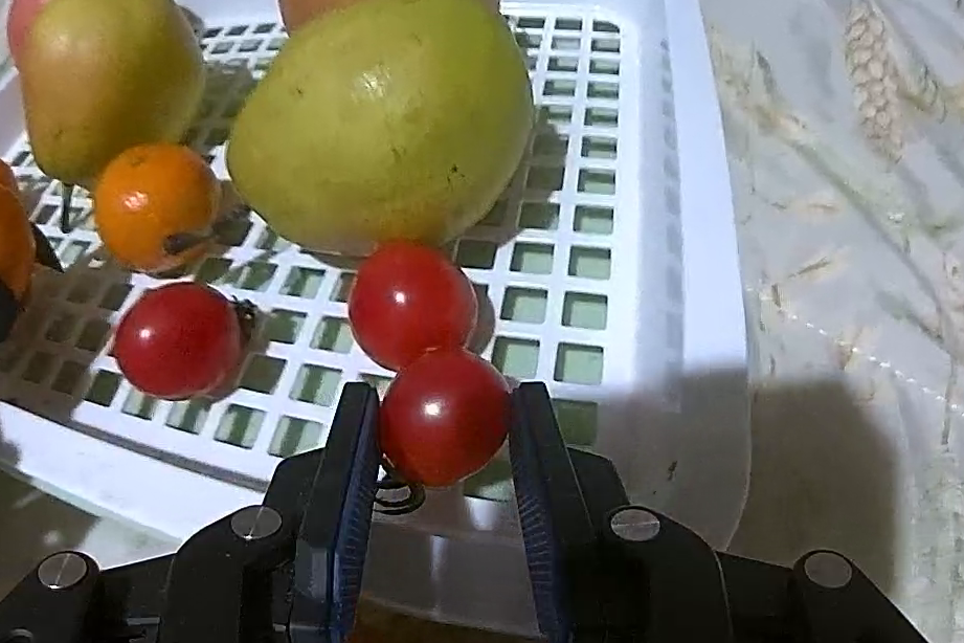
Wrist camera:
Does a 4.8 cm opening suffice to grasp the red tomato near column 442, row 415 across its width?
yep
